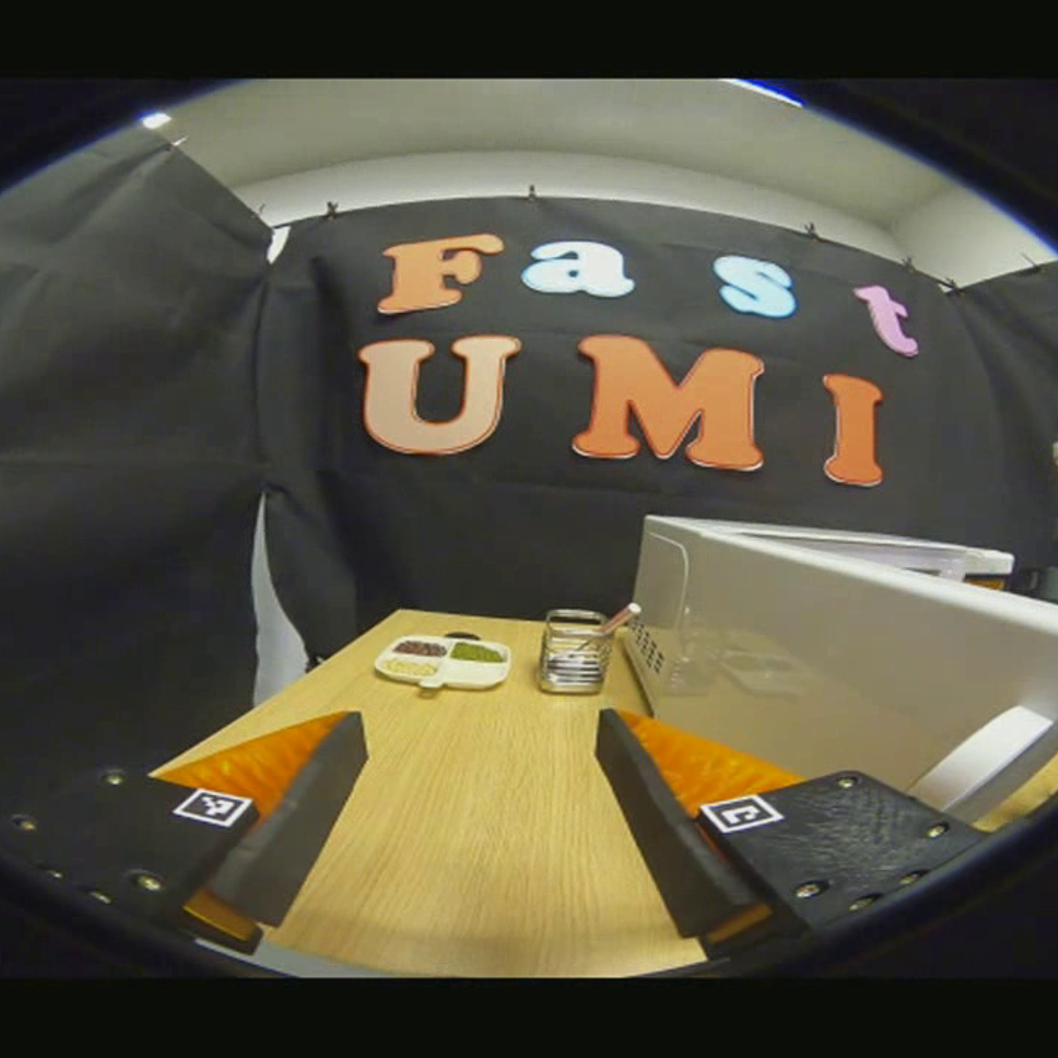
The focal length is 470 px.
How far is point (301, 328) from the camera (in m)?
0.970
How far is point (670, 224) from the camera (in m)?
0.775
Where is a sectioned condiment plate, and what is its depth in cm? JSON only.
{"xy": [435, 663], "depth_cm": 56.3}
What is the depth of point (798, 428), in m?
0.761
